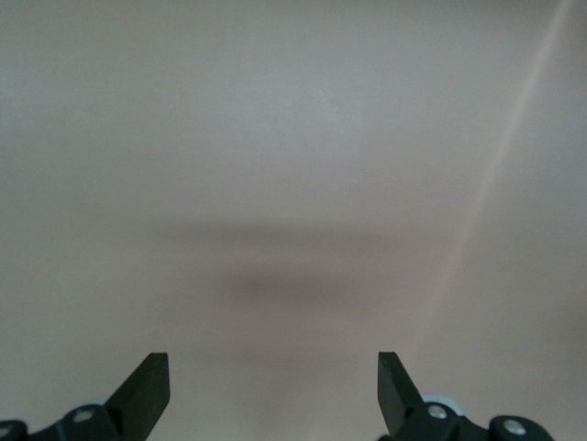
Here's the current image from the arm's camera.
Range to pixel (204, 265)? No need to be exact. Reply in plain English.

Roughly 0.58 meters.

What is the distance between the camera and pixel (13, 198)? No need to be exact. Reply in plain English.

Estimated at 0.56 meters.

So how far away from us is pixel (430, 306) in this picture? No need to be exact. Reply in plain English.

Close to 0.60 meters.

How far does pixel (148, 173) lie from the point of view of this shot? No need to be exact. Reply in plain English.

Close to 0.55 meters.

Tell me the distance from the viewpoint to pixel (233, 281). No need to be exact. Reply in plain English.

It's roughly 0.59 meters from the lens.

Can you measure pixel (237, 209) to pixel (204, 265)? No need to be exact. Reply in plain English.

I get 0.11 meters.

